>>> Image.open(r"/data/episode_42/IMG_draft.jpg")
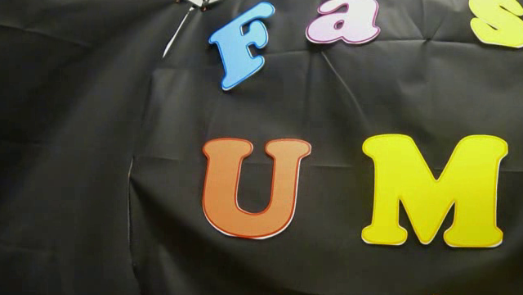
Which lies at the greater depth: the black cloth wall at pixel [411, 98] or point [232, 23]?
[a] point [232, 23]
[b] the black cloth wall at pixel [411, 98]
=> a
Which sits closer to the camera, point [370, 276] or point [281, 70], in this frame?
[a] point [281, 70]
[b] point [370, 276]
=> b
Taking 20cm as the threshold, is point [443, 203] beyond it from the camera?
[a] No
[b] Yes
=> b
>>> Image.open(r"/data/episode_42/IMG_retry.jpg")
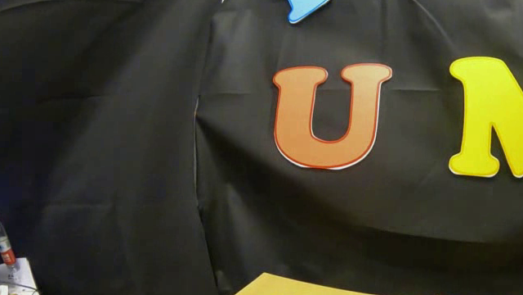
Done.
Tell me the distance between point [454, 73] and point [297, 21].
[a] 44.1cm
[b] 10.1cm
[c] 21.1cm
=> a
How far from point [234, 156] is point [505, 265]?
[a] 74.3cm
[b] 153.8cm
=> a
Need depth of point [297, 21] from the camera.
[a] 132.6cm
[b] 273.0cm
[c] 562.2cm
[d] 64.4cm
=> d
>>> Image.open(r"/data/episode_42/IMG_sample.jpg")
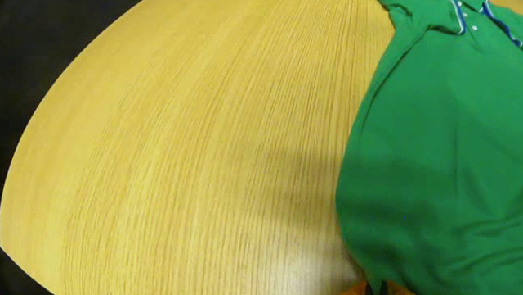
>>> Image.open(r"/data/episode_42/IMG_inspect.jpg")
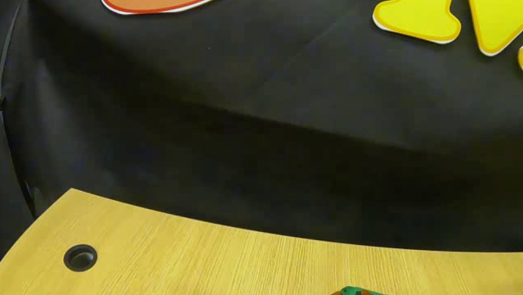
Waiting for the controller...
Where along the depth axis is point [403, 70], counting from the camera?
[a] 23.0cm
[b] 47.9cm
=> a
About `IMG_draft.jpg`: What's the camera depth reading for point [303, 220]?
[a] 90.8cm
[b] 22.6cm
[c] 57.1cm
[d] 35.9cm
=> c
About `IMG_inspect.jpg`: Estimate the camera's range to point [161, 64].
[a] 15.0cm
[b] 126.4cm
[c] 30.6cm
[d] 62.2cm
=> c
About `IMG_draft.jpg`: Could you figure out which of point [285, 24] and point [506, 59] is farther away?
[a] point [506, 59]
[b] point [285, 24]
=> b
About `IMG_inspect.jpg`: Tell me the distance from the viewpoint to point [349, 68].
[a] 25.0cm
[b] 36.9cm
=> a
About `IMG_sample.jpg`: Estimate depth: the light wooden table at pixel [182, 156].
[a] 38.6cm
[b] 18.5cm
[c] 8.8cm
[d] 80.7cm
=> b
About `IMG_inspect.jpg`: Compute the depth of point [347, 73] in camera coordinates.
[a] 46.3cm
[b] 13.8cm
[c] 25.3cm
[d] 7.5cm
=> c
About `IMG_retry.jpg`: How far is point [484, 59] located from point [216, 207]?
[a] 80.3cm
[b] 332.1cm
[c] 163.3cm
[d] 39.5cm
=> a
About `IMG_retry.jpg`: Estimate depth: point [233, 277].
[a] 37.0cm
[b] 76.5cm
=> b
